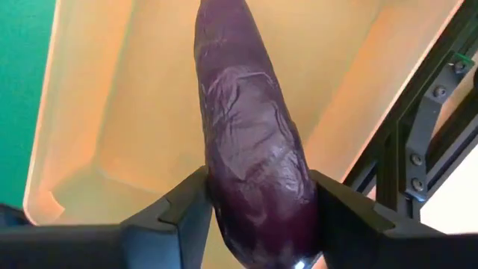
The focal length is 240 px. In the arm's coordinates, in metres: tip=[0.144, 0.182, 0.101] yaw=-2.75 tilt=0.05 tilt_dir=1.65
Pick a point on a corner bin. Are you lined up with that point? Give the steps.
Corner bin: at (118, 146)
Spot straight below the gripper: (263, 176)
Gap right in the picture ~ -0.120 m
Gap up in the picture ~ -0.033 m (as if seen from straight overhead; perspective puts the point's pixel above the landing spot)
Picture right, in the arm's axes = (cos(yaw), sin(yaw)) = (cos(-2.75), sin(-2.75)) = (-0.924, -0.382)
Picture up, in the arm's axes = (-sin(yaw), cos(yaw)) = (0.382, -0.924)
Move = gap right * picture right + gap up * picture up = -0.120 * (-0.924, -0.382) + (-0.033) * (0.382, -0.924) = (0.098, 0.076) m
Target = tip + move = (0.144, 0.182) + (0.098, 0.076) = (0.242, 0.258) m
Distance to move = sqrt(0.098**2 + 0.076**2) = 0.124 m
Lined up (within 0.02 m)? 0.124 >= 0.02, so no
